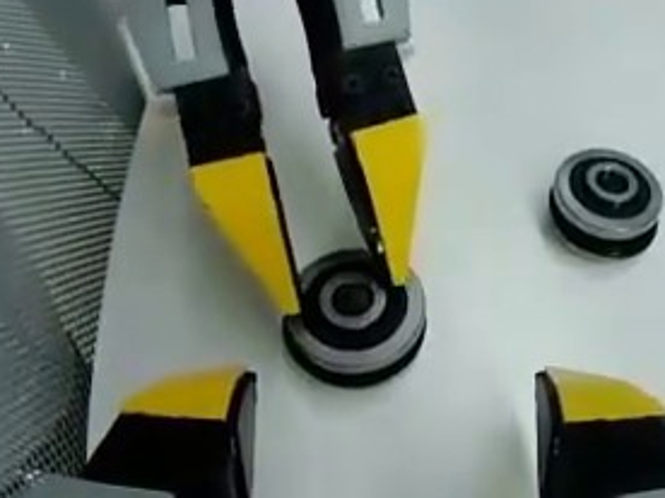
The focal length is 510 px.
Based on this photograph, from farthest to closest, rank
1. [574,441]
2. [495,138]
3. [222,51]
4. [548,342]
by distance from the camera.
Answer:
[495,138], [548,342], [222,51], [574,441]

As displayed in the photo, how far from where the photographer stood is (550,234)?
17.6 centimetres

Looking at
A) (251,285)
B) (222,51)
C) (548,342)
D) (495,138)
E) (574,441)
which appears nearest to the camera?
(574,441)

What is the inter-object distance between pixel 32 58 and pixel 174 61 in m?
0.142

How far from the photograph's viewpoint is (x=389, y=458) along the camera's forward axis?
0.138 metres

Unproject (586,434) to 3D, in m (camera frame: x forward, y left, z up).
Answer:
(0.079, -0.043, -0.035)

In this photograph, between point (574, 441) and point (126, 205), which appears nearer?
point (574, 441)

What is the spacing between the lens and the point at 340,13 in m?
0.131

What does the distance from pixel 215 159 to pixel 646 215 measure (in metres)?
0.142

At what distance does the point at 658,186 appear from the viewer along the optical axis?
0.518 feet

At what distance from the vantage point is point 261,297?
179 millimetres

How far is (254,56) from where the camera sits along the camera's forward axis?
0.921 feet

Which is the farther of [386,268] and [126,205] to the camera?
[126,205]

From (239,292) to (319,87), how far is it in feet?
0.257

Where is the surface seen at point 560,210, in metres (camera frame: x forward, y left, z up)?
(0.166, -0.079, 0.011)

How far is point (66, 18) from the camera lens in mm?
238

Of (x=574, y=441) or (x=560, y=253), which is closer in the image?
(x=574, y=441)

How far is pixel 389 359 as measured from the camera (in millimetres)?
142

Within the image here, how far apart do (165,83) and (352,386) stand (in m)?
0.102

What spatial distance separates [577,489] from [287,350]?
0.109 meters

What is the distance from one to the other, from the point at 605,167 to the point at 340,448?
0.132 metres

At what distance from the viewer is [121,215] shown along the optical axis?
8.41 inches

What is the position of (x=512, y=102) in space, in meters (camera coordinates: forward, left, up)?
(0.225, -0.086, 0.068)
